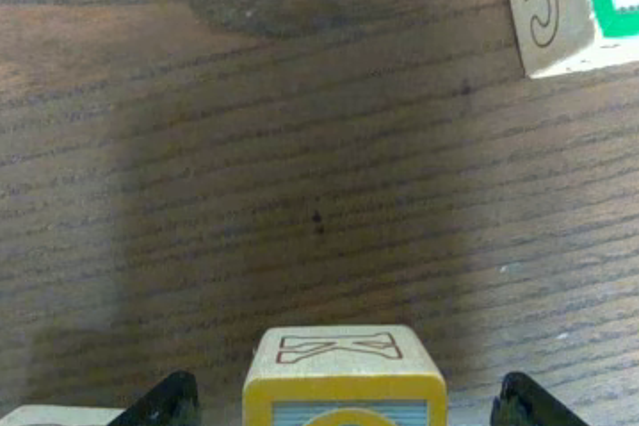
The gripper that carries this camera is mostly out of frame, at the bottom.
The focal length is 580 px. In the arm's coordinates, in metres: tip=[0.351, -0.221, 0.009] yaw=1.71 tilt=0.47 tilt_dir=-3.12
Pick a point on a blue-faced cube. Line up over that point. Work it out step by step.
Blue-faced cube: at (344, 389)
Spot straight below the gripper: (336, 409)
Error right in the image ~ 0.000 m
Error up in the image ~ 0.007 m
Image right, in the arm's axes = (cos(yaw), sin(yaw)) = (cos(1.71), sin(1.71)) = (-0.139, 0.990)
Image up, in the arm's axes = (-sin(yaw), cos(yaw)) = (-0.990, -0.139)
Move = error right * image right + error up * image up = 0.000 * (-0.139, 0.990) + 0.007 * (-0.990, -0.139) = (-0.007, -0.001) m
Target = tip + move = (0.351, -0.221) + (-0.007, -0.001) = (0.344, -0.222) m
Length of the move = sqrt((-0.007)**2 + (-0.001)**2) = 0.007 m
Lined up before moving (within 0.02 m)? 0.007 < 0.02, so yes
